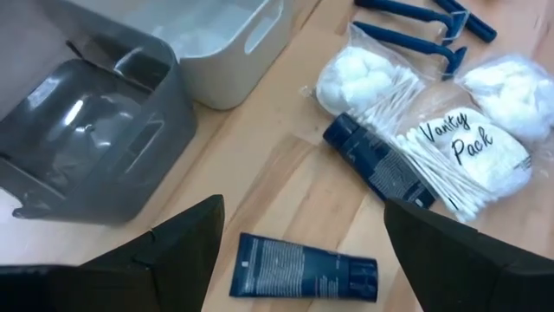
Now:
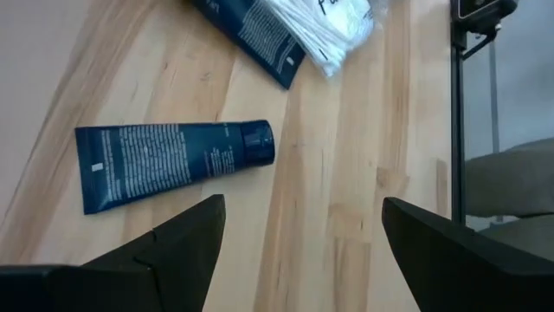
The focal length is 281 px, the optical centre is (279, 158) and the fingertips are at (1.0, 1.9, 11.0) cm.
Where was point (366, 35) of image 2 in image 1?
[521, 184]
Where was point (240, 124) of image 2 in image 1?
[350, 259]
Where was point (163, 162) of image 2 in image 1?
[285, 274]
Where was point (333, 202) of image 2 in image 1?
out of view
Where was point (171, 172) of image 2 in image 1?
[289, 284]
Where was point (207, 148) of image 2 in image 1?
[318, 274]
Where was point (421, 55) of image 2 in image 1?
out of view
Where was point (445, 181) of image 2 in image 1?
out of view
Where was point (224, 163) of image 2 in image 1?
[329, 290]
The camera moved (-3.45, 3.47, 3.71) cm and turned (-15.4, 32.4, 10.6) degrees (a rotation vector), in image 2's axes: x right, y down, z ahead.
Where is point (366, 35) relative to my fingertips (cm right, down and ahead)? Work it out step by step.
Same point in image 1: (521, 184)
Lens distortion: small
Without the rotation = (521, 184) rotated by (15.4, -32.4, -10.6) degrees = (317, 87)
Shift in y = 87 - 35 = 52 px
Pixels from centre = 87 - 158 = -71 px
Depth = (focal length · move down - pixels from centre · move ahead) / shift = (281 · 3.47 - (-71) · 3.71) / 52 = (975.07 - (-263.41)) / 52 = 1238.48 / 52 = 23.8 cm
Right of the camera = (x - centre x) · depth / focal length = (366 - 279) · 23.8 / 281 = 7.4 cm
Down from the camera = (y - centre y) · depth / focal length = (35 - 158) · 23.8 / 281 = -10.4 cm
Offset = (right, down, depth) - fingertips = (7.4, -10.4, 23.8) - (1.0, 1.9, 11.0) = (6.4, -12.3, 12.8) cm
Between the fingers? no
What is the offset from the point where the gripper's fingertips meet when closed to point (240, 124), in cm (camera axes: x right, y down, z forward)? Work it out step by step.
Same point in image 1: (350, 259)
Lens distortion: small
Without the rotation = (350, 259) rotated by (15.4, -32.4, -10.6) degrees = (197, 179)
Shift in y = 179 - 124 = 55 px
Pixels from centre = 179 - 158 = 21 px
Depth = (focal length · move down - pixels from centre · move ahead) / shift = (281 · 3.47 - 21 · 3.71) / 55 = (975.07 - 77.91) / 55 = 897.16 / 55 = 16.3 cm
Right of the camera = (x - centre x) · depth / focal length = (240 - 279) · 16.3 / 281 = -2.3 cm
Down from the camera = (y - centre y) · depth / focal length = (124 - 158) · 16.3 / 281 = -2.0 cm
Offset = (right, down, depth) - fingertips = (-2.3, -2.0, 16.3) - (1.0, 1.9, 11.0) = (-3.3, -3.9, 5.3) cm
Between the fingers? no
